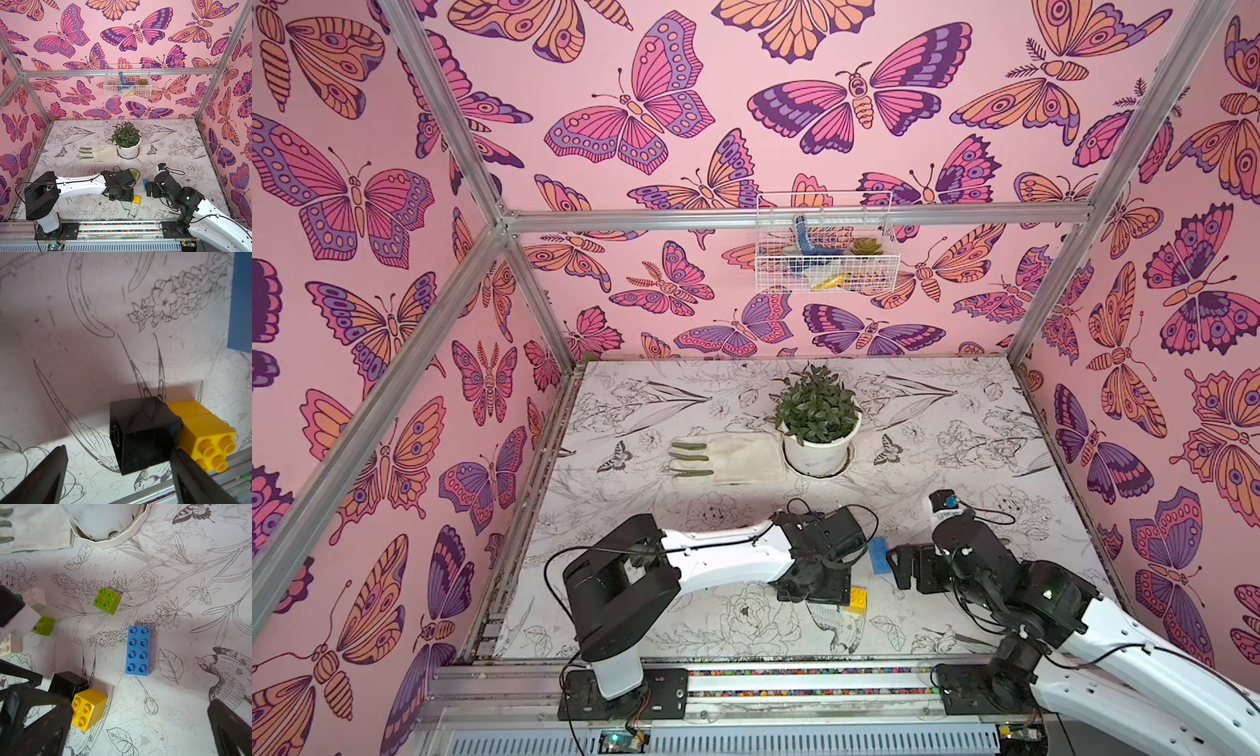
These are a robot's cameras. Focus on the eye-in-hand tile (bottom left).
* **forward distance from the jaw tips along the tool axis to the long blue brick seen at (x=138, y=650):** 10.1 cm
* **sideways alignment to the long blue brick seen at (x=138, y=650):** 0.3 cm left
